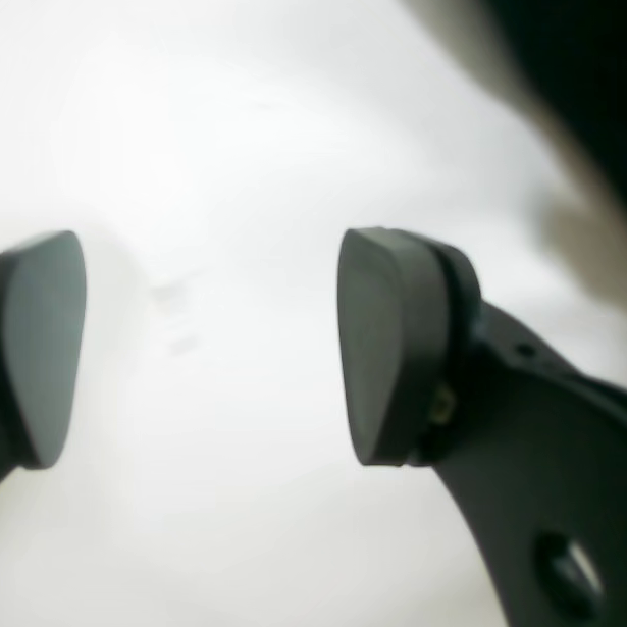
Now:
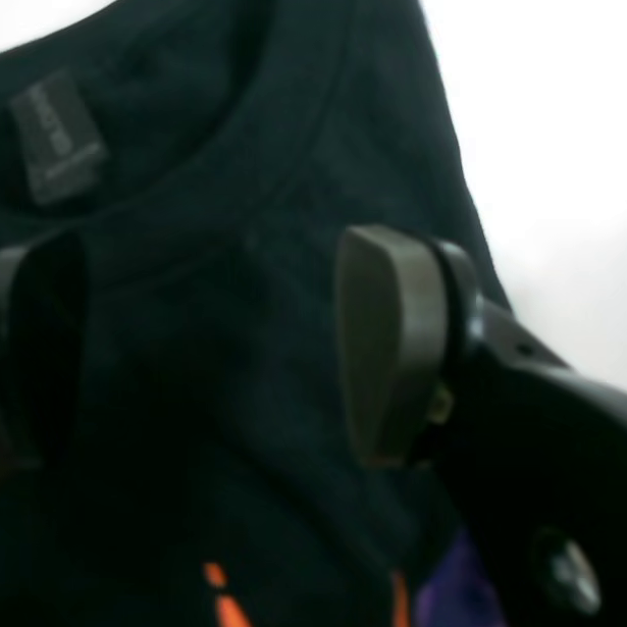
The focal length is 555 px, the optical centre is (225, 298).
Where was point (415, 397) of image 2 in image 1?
on the gripper
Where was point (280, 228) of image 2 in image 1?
out of view
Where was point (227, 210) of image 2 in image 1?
out of view
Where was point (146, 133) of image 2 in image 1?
out of view
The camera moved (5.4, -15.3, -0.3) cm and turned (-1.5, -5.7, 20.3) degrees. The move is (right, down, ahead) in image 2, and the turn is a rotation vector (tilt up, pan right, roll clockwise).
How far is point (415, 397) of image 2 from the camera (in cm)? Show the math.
Match in image 1: it moves with the camera, so can't triangulate
Estimated depth ~ 8.4 cm
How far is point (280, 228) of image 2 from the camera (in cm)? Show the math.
Match in image 1: out of view, so can't triangulate
Estimated depth ~ 17.9 cm
